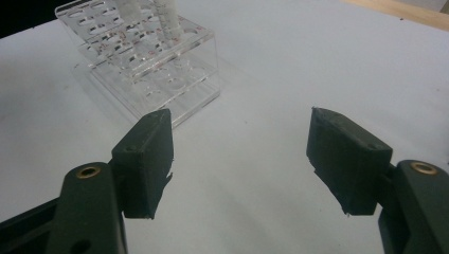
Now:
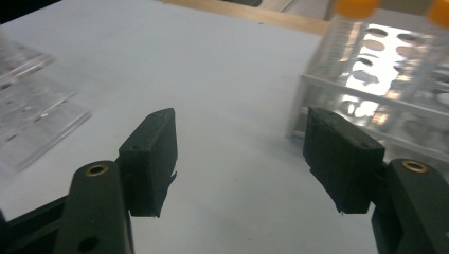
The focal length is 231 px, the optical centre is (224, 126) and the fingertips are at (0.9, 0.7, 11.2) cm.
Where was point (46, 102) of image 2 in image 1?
[188, 76]
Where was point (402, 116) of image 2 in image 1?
out of view
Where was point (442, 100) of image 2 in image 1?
out of view
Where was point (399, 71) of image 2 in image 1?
out of view
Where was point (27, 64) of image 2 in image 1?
[190, 37]
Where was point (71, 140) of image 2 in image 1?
[202, 118]
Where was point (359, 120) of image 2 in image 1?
out of view
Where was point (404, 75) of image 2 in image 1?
out of view
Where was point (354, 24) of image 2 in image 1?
out of view
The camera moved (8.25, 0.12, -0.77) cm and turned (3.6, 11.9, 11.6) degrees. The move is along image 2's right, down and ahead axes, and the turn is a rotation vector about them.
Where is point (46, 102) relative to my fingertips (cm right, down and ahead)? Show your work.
Same point in image 1: (188, 76)
Lens distortion: small
Without the rotation = (188, 76) rotated by (-3.6, -11.9, -11.6) degrees = (129, 102)
Shift in x = 129 − 46 = 83 px
Pixels from centre = 129 − 224 = -95 px
Depth = (focal length × move right − pixels from centre × move ahead) / shift = (231 × 8.25 − (-95) × (-0.77)) / 83 = (1905.75 − 73.15) / 83 = 1832.6 / 83 = 22.1 cm
Right of the camera ≈ -17.2 cm
Down from the camera ≈ -2.4 cm
From the fingertips = (right, down, depth) − fingertips = (-17.2, -2.4, 22.1) − (0.9, 0.7, 11.2) = (-18.1, -3.1, 10.9) cm
Between the fingers? no
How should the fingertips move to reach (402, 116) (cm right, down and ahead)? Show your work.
Same point in image 1: out of view, so can't triangulate
Depth by eye ≈ 15.1 cm
Right of the camera ≈ 11.8 cm
Down from the camera ≈ -0.7 cm
From the fingertips = (right, down, depth) − fingertips = (11.8, -0.7, 15.1) − (0.9, 0.7, 11.2) = (10.9, -1.4, 3.9) cm
Between the fingers? no
